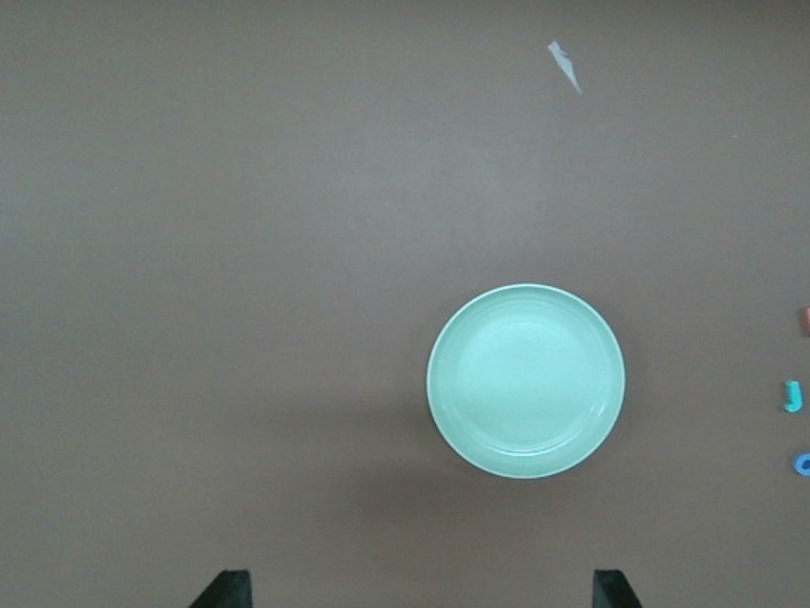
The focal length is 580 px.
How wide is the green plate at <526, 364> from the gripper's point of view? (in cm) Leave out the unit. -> 19.7
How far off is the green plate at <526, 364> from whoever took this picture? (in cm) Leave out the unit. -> 59.5
